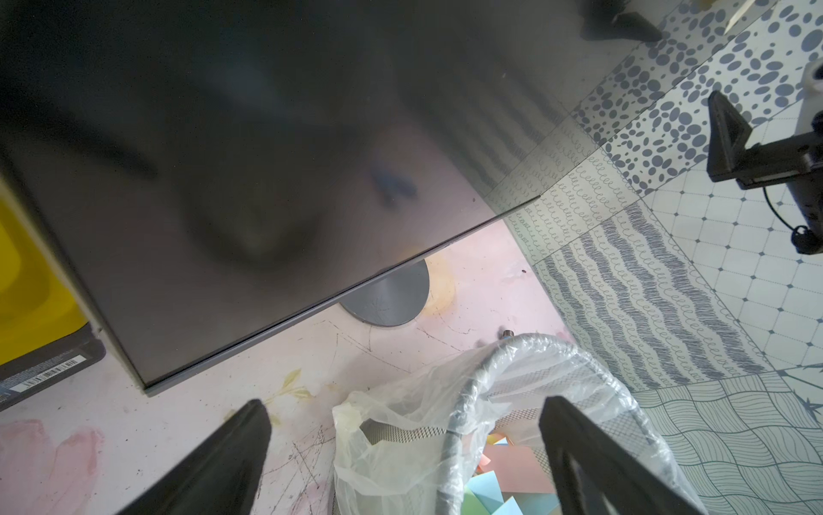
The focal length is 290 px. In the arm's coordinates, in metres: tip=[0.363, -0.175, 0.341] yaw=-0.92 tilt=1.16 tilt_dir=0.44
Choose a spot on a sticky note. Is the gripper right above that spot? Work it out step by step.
Sticky note: pixel (521, 476)
Spot straight below the gripper: (281, 463)
Offset right in the image ≈ 0.206 m
Offset up in the image ≈ -0.012 m
Image right, in the arm's axes = (cos(yaw), sin(yaw)) = (cos(-0.92), sin(-0.92)) = (0.606, -0.796)
Image up, in the arm's axes = (-sin(yaw), cos(yaw)) = (0.796, 0.606)
Move = offset right * image right + offset up * image up = 0.206 * (0.606, -0.796) + (-0.012) * (0.796, 0.606) = (0.115, -0.171) m
Goal = tip + move = (0.363, -0.175) + (0.115, -0.171) = (0.478, -0.346) m
Length of the move = sqrt(0.115^2 + (-0.171)^2) = 0.206 m
Lined up (within 0.02 m)? 0.206 >= 0.02, so no
